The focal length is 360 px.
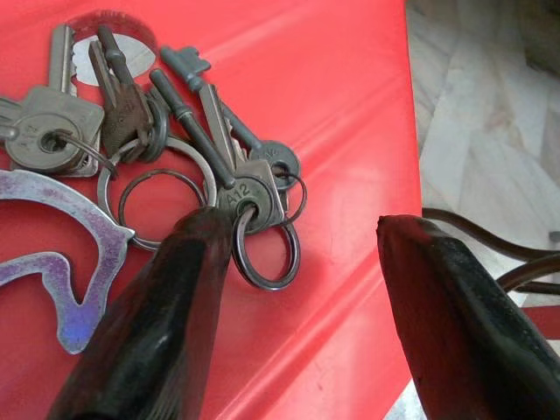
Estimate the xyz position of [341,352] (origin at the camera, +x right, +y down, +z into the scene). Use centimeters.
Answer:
(2.0, 4.8, 11.4)

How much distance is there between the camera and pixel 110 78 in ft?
0.380

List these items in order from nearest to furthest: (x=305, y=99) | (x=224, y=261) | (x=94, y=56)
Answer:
(x=224, y=261), (x=94, y=56), (x=305, y=99)

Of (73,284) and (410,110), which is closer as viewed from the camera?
(73,284)

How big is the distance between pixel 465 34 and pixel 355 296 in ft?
3.151

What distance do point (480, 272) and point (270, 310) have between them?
0.064 m

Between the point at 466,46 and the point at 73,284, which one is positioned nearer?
the point at 73,284

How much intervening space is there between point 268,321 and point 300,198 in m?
0.045

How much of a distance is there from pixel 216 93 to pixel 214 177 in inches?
1.29

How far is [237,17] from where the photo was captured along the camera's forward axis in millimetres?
150

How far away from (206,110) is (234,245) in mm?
48

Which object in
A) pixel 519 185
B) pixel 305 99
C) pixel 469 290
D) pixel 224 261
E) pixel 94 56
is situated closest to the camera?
pixel 469 290

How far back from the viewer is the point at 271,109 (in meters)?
0.140

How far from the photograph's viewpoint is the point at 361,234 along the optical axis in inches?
5.25

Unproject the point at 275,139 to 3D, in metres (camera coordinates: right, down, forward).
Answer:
(-0.002, -0.025, 0.135)

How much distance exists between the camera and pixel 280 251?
12.0cm

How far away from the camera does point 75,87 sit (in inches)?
4.44

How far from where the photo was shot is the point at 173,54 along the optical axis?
12.9cm

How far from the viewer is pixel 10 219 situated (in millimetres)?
95

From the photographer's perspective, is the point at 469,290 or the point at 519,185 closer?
the point at 469,290

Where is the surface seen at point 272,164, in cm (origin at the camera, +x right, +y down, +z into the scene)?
(-0.2, -1.4, 12.5)

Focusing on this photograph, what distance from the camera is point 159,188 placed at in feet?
0.368

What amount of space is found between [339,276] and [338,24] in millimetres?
121
